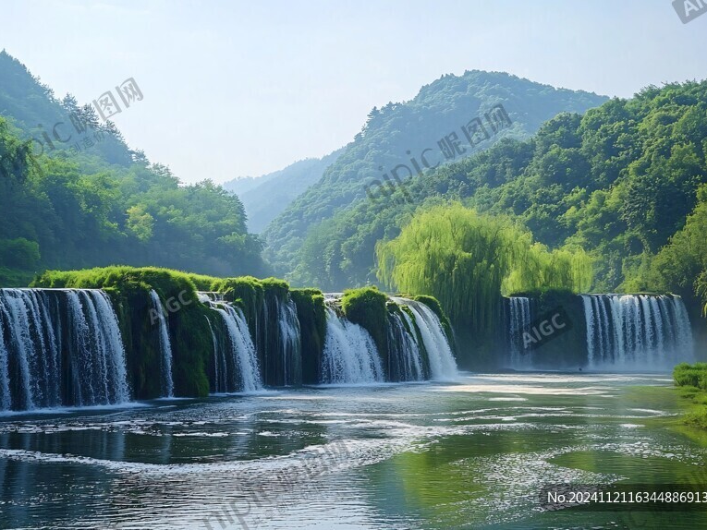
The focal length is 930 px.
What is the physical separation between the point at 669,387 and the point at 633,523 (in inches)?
1014

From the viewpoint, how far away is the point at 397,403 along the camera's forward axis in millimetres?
30472

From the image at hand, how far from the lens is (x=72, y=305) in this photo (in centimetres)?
2846

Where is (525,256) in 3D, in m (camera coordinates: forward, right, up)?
(54.65, 10.13, 0.52)

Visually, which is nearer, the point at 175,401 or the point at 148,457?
the point at 148,457

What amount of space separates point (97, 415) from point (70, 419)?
111 centimetres

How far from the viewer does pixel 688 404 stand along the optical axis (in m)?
29.5

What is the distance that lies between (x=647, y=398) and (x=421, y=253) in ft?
65.6

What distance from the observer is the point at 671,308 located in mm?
56236

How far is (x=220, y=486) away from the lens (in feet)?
52.5

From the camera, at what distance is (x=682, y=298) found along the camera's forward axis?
59.5 m

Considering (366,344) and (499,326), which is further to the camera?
(499,326)

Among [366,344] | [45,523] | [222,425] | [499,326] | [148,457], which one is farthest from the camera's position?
[499,326]

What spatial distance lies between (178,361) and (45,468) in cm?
1420

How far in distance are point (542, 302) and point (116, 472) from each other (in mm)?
39484

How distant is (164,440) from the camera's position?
20.9 metres

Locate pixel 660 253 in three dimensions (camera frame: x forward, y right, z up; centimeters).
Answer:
(6437, 2129, 80)

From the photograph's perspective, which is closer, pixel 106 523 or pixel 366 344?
pixel 106 523

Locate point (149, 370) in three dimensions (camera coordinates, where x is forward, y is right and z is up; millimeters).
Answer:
(30655, -6758, -3501)

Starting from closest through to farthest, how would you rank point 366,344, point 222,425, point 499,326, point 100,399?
point 222,425
point 100,399
point 366,344
point 499,326

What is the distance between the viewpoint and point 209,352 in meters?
32.4

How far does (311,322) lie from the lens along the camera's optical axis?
125 feet

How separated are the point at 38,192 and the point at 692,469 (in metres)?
69.2
